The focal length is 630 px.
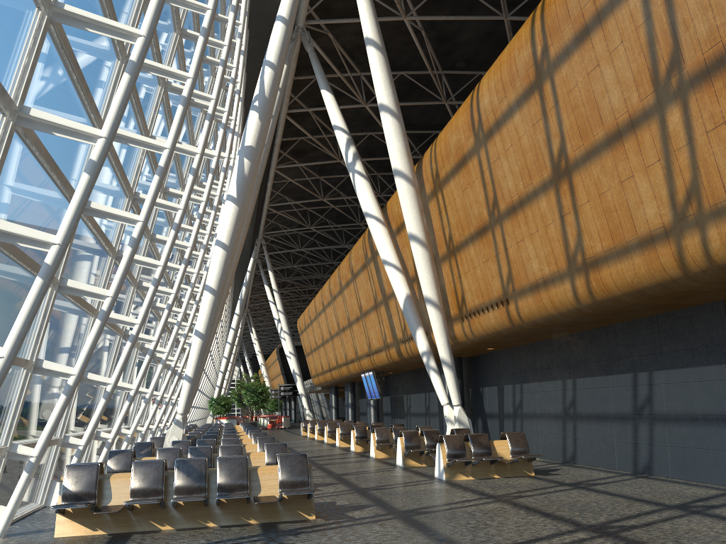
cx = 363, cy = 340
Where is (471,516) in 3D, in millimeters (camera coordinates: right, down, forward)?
(1430, 2327, 8214)

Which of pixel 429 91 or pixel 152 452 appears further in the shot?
pixel 429 91

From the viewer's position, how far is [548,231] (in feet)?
37.6

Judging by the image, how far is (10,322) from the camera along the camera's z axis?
7.20m

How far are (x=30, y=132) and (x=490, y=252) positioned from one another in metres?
9.78

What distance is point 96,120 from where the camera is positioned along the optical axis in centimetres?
833

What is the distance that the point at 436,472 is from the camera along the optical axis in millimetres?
12726

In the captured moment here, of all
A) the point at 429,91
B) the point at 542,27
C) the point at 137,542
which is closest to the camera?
the point at 137,542

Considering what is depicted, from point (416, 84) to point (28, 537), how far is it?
29170 mm

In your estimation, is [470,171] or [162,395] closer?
[470,171]

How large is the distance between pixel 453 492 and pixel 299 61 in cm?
2316

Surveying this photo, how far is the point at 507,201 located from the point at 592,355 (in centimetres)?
402

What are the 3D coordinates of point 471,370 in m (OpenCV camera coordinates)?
(3.59, 1.01, 20.75)

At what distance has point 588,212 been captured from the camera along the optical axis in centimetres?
1024

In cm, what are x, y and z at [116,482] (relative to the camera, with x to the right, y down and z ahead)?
(-320, 185, 813)

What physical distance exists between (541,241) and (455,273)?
4.30 meters

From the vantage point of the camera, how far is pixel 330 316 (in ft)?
108

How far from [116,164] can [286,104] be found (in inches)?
734

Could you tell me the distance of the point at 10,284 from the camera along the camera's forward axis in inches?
273

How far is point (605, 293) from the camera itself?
10.5m

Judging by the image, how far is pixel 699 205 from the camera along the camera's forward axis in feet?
26.4

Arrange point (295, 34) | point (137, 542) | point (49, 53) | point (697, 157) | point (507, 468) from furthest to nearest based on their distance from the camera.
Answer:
point (295, 34) > point (507, 468) > point (697, 157) > point (137, 542) > point (49, 53)

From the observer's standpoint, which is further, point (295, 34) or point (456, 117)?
point (295, 34)
